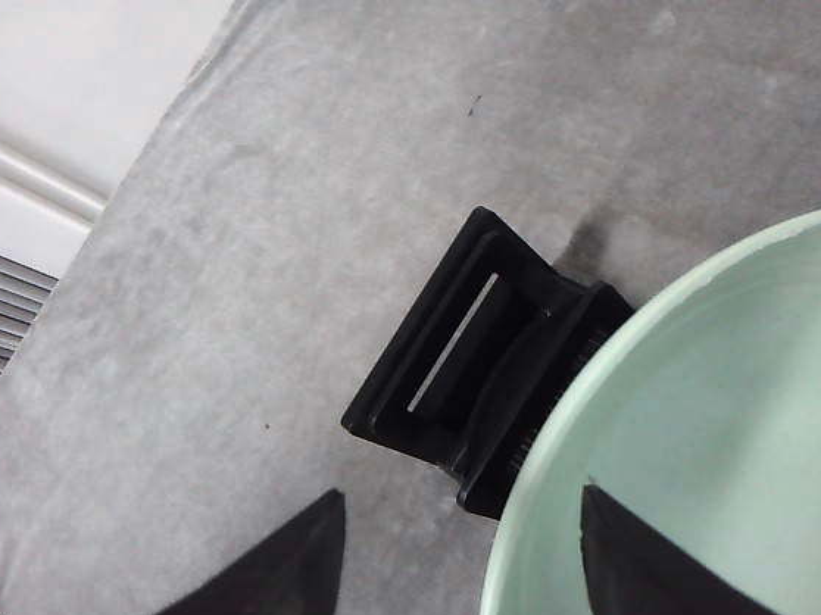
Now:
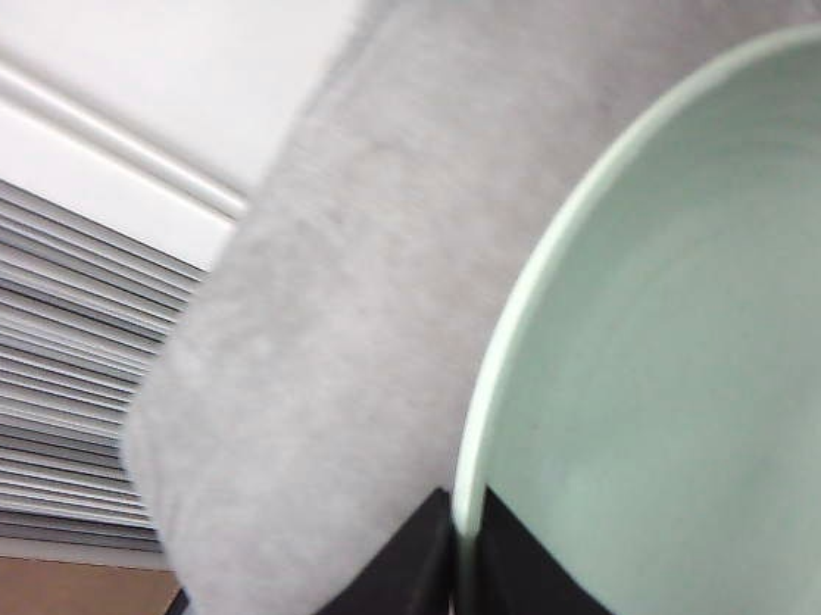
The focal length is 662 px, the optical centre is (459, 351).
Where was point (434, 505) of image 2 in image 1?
on the gripper
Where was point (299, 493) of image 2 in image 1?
[142, 531]
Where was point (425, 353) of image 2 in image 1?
[286, 372]
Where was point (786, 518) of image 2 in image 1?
hidden
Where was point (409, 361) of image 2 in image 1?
[269, 380]
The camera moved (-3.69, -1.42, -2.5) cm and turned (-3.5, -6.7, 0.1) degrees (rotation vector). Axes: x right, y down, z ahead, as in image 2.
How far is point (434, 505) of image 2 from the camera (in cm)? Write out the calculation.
Match in image 1: it moves with the camera, so can't triangulate
Depth ≈ 11.2 cm
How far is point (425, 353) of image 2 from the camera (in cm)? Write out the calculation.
Match in image 1: (286, 372)
Lens distortion: small
With the camera's turn undone = (286, 372) rotated by (3.5, 6.7, -0.1) degrees = (367, 332)
Shift in x = 367 - 425 = -58 px
Pixels from centre = 367 - 459 = -92 px
Depth = (focal length × move right - pixels from centre × move ahead) / shift = (662 × (-3.69) - (-92) × (-2.5)) / (-58) = (-2442.78 - 230) / (-58) = -2672.78 / (-58) = 46.1 cm
